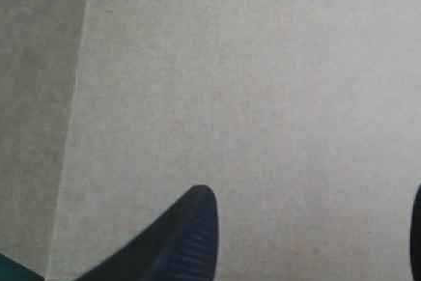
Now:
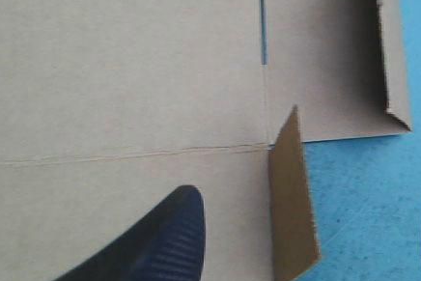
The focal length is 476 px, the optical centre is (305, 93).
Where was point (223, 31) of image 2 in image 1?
out of view
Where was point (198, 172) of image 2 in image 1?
out of view
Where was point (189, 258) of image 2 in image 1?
on the gripper
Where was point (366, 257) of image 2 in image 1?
out of view
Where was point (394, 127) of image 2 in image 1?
out of view
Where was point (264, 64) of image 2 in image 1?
out of view
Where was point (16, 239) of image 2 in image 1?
out of view
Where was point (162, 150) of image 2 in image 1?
out of view
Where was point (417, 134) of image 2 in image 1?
out of view
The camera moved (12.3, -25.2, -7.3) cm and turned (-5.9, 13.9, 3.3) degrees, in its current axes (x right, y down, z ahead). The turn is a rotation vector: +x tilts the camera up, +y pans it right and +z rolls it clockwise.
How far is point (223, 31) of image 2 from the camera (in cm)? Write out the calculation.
Same point in image 1: out of view, so can't triangulate
Depth by eye ≈ 36.5 cm
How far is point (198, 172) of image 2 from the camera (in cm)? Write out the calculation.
Same point in image 1: out of view, so can't triangulate
Depth by eye ≈ 33.9 cm
